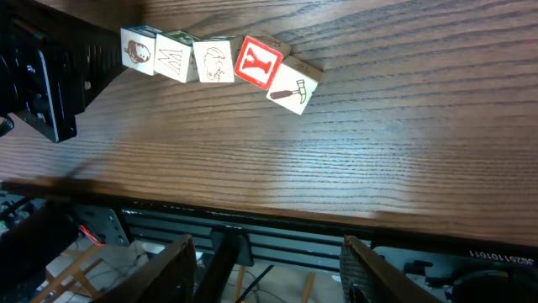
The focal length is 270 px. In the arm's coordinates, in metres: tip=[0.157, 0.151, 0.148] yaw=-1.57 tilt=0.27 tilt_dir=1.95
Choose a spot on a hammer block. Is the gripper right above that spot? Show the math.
Hammer block: pixel (298, 78)
Where the gripper would land: (316, 98)
Gap right in the picture ~ -0.012 m
Gap up in the picture ~ 0.024 m
Picture right, in the arm's axes = (cos(yaw), sin(yaw)) = (cos(-1.57), sin(-1.57)) = (0.001, -1.000)
Picture up, in the arm's axes = (-sin(yaw), cos(yaw)) = (1.000, 0.001)
Move = gap right * picture right + gap up * picture up = -0.012 * (0.001, -1.000) + 0.024 * (1.000, 0.001) = (0.024, 0.012) m
New position = tip + move = (0.157, 0.151) + (0.024, 0.012) = (0.181, 0.163) m
Length of the move = sqrt(0.024**2 + 0.012**2) = 0.027 m
Lined up (within 0.02 m)? 0.027 >= 0.02, so no
